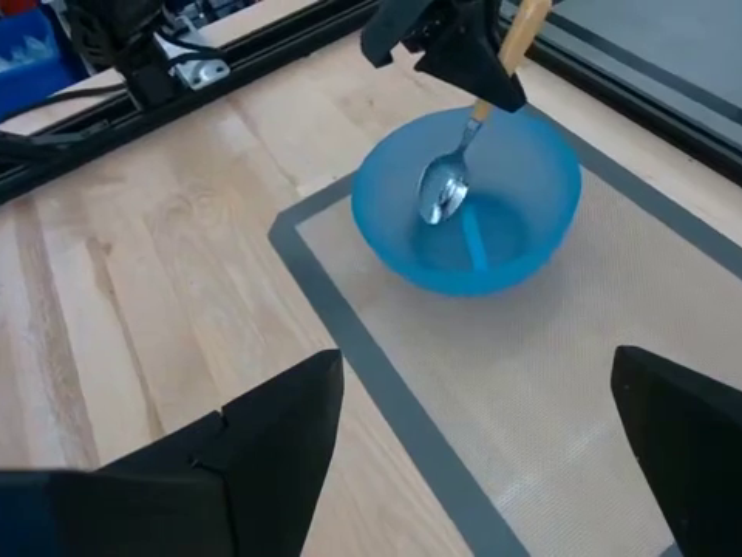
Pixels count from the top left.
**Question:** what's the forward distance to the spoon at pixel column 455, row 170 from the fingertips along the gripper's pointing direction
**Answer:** About 13.6 in

